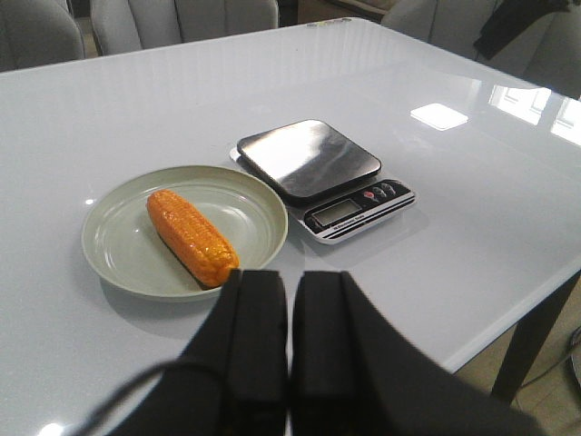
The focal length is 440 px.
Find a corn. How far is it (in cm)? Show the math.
Position in the image: (206, 253)
Endpoints: (173, 251), (206, 220)
Span in pixels = √((206 − 173)² + (251 − 220)²) = 45 px
Physical span ≈ 4.1 cm
Depth = focal length × physical span / span in pixels = 440 × 4.1 / 45 = 40.1 cm
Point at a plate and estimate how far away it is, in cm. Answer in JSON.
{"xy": [125, 252], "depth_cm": 43.0}
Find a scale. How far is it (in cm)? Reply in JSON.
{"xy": [328, 182], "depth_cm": 49.4}
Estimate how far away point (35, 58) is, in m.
0.977
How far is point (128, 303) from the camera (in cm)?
39.3
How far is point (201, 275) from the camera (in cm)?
38.5
